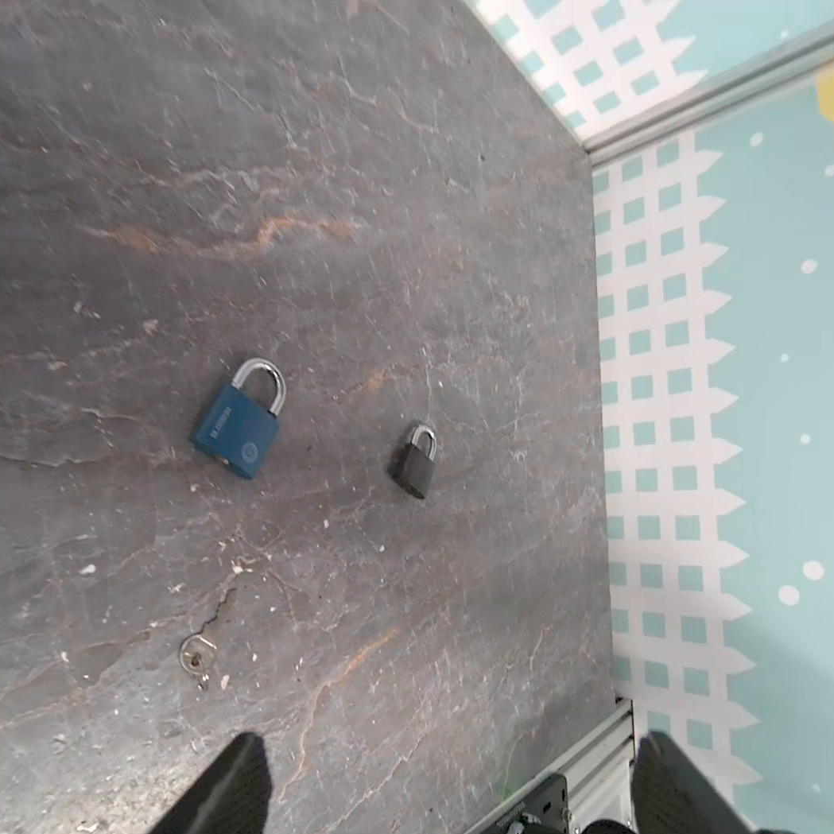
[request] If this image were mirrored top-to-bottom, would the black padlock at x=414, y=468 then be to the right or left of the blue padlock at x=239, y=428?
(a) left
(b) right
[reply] b
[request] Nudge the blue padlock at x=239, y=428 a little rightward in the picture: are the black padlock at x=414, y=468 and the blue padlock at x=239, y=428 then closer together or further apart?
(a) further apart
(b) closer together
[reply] b
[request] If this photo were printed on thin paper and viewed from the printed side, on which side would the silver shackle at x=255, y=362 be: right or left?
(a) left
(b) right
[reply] a
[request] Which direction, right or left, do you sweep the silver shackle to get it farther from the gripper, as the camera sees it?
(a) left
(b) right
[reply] a
